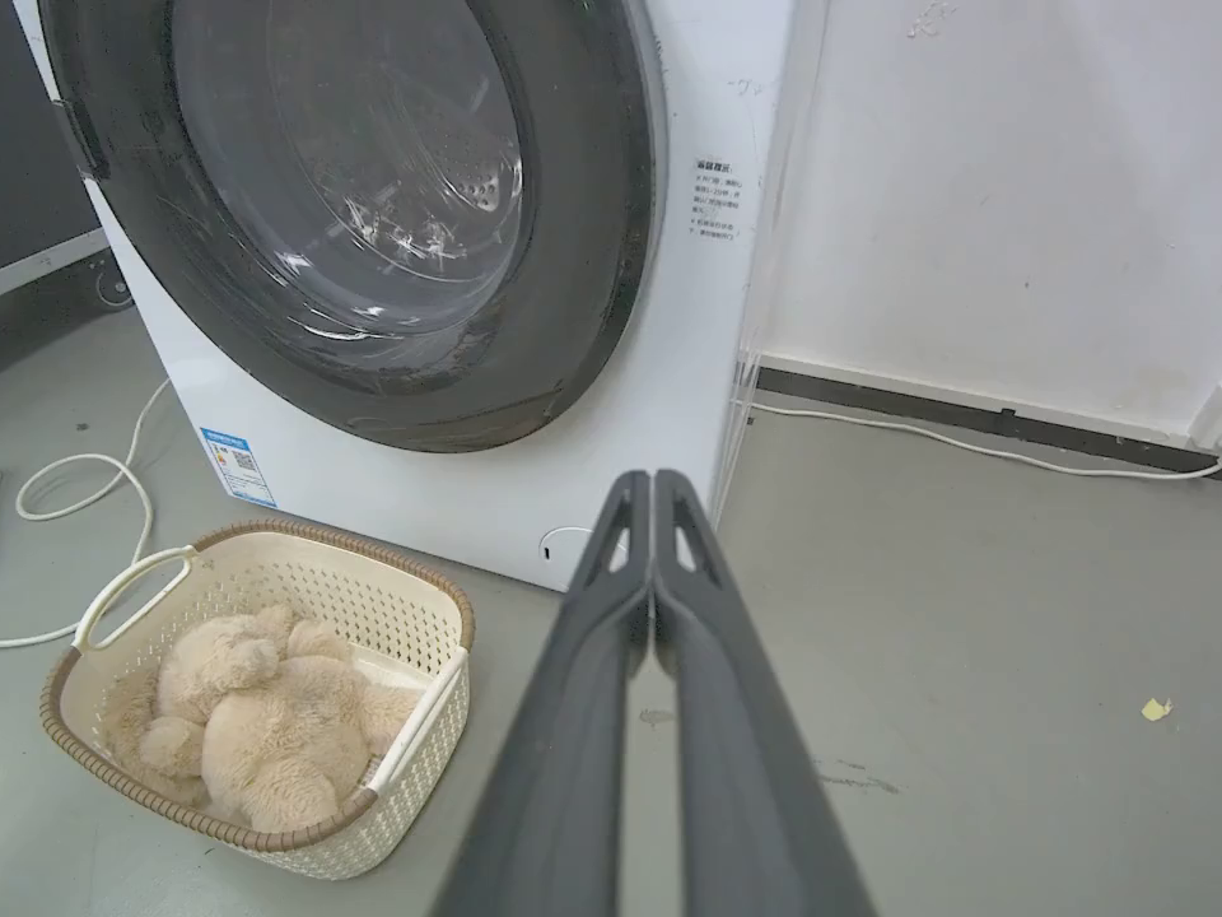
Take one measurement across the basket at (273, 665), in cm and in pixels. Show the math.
Physical size ≈ 25.6 cm
Endpoints: (196, 830), (335, 533)
Size in pixels = √((335 − 196)² + (830 − 533)²) = 328 px
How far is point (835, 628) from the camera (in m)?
0.715
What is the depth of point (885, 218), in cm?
85.9
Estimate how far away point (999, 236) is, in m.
0.829
